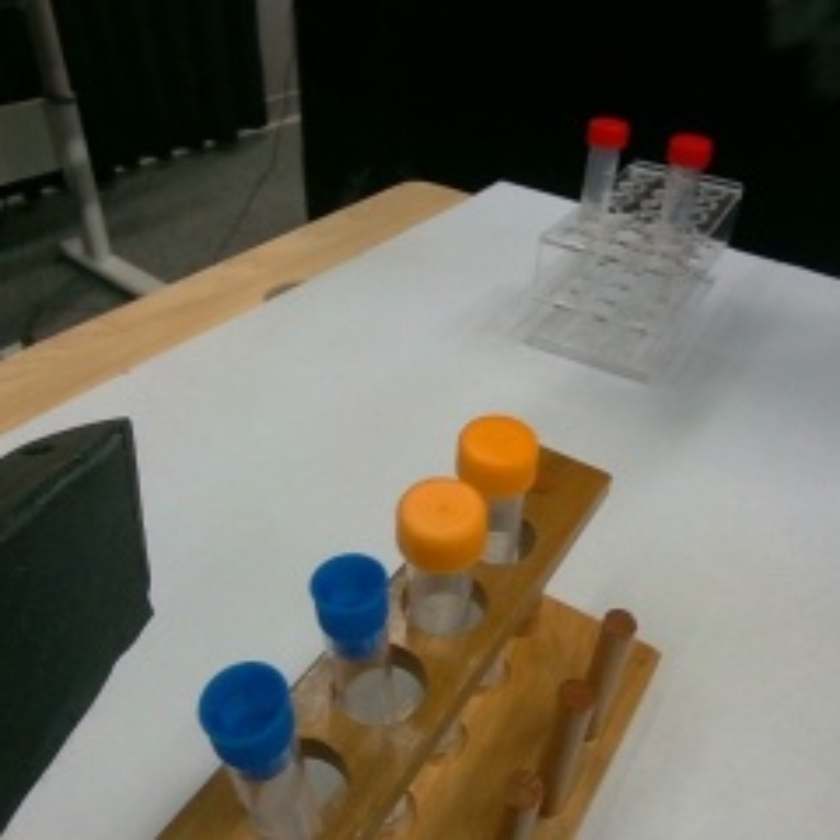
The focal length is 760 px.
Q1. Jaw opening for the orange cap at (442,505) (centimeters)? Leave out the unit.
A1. 2.0

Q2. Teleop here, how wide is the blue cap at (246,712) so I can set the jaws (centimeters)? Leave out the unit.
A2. 1.6

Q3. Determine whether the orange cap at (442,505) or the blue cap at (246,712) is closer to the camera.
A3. blue cap

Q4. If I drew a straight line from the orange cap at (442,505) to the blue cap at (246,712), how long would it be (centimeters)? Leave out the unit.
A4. 6.2

